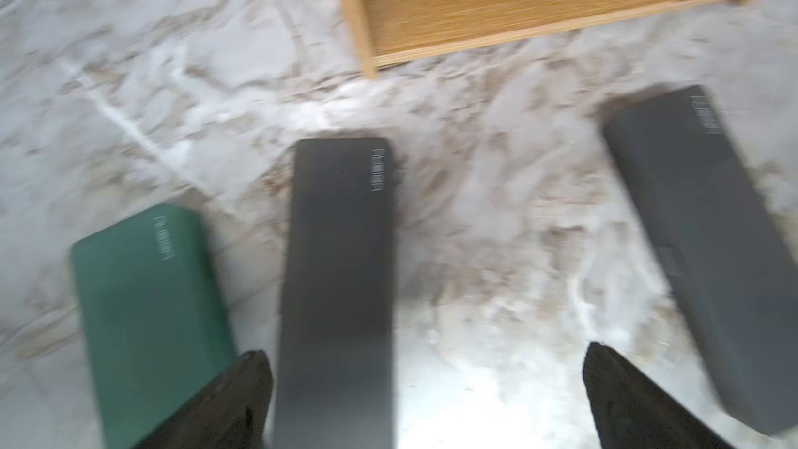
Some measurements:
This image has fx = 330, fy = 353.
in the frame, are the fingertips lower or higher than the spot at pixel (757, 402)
higher
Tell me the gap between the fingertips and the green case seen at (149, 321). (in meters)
0.194
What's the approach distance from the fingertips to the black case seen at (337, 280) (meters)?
0.089
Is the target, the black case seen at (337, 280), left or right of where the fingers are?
left
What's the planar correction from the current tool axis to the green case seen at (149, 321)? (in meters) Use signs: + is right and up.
(-0.165, -0.069)
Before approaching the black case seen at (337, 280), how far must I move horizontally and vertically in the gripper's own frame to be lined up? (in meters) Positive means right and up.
(-0.055, -0.053)
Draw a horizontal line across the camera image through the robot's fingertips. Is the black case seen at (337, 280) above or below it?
above
